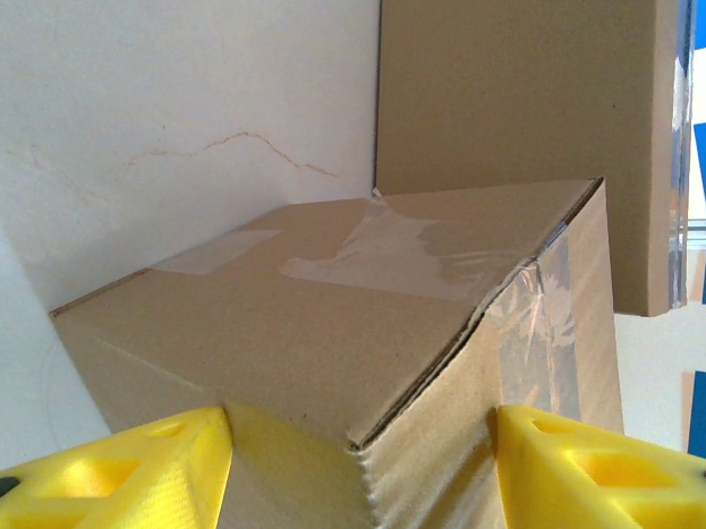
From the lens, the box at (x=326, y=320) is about 10 centimetres away.
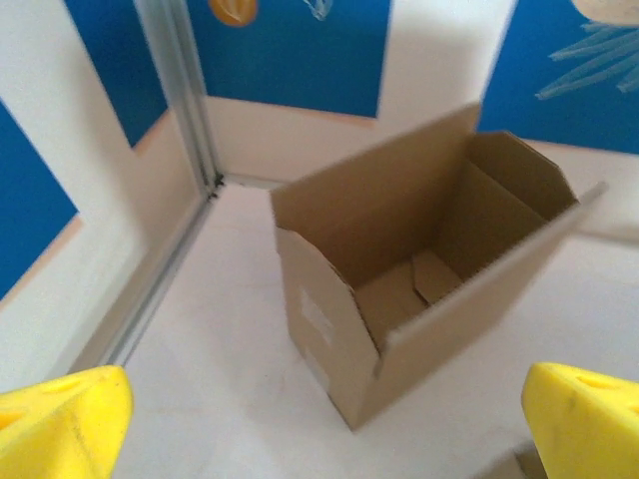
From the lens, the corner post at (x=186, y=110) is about 56 centimetres away.
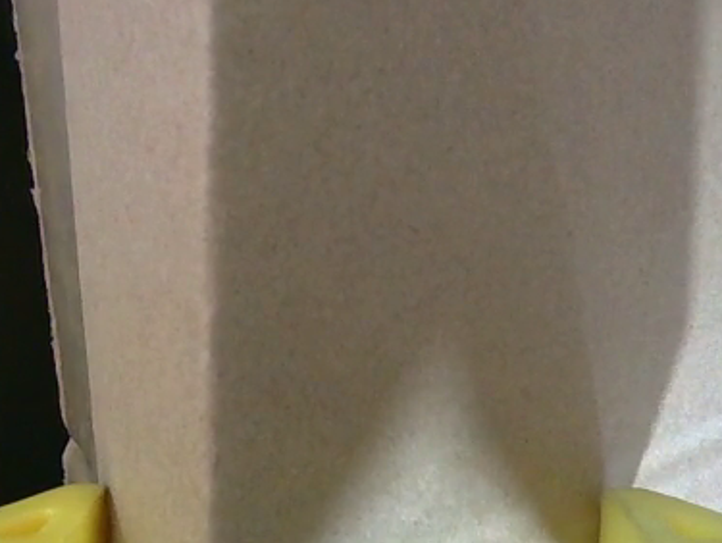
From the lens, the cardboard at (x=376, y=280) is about 7 centimetres away.
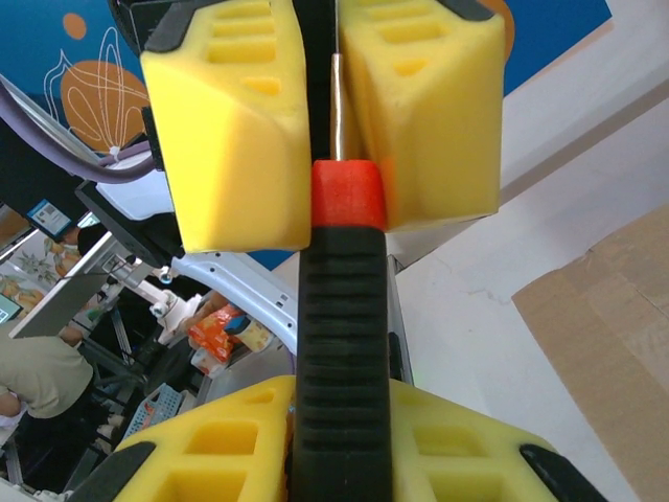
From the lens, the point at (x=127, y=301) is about 342 centimetres away.
